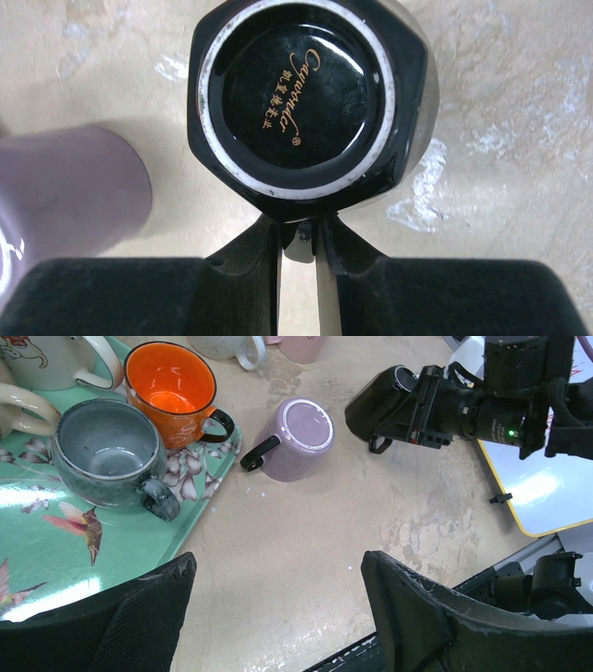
Determine whether the black mug near (385, 402) is positioned to the right of the gripper in the frame.
(A) Yes
(B) No
Answer: (A) Yes
How far must the end effector move forward until its tips are level with the black mug near (385, 402)?
(A) 1178 millimetres
(B) 172 millimetres
(C) 327 millimetres
(D) 621 millimetres
Answer: (C) 327 millimetres
